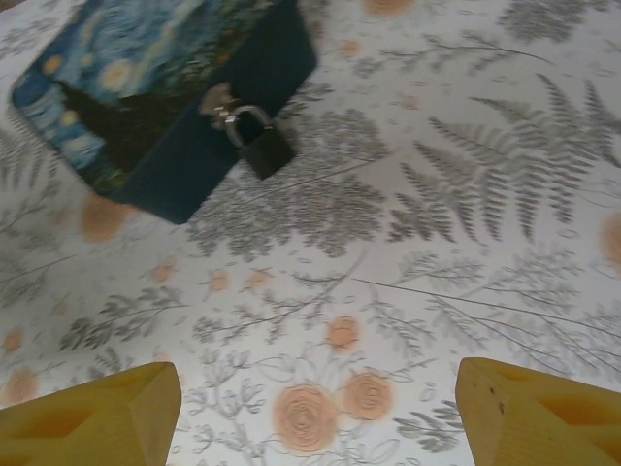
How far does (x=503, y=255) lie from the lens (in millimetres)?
224

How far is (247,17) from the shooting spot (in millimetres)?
217

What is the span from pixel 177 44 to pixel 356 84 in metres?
0.124

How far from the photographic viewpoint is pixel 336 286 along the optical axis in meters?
0.243

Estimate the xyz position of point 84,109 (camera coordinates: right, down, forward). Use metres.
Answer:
(-0.141, -0.076, 0.231)

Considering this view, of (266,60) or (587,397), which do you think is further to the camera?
(266,60)

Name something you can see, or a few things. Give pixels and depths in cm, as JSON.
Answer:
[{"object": "dark blue painted box", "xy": [147, 87], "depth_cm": 22.3}, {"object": "padlock", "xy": [260, 146], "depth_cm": 25.1}]

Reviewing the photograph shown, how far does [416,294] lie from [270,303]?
94 mm

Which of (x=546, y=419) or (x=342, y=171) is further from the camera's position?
(x=342, y=171)

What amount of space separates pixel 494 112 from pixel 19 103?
31.1 cm

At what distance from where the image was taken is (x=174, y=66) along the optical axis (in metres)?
0.222

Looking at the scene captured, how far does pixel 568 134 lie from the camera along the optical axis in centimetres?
23.1

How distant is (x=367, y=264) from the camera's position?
242mm

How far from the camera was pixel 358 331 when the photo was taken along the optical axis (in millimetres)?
233

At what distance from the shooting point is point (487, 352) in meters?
0.213

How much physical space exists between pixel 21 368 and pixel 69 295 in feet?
0.211

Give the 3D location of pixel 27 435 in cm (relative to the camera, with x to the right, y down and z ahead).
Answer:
(-4.7, 3.3, 6.1)

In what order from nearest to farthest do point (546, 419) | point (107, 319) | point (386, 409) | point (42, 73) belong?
point (546, 419) < point (386, 409) < point (42, 73) < point (107, 319)
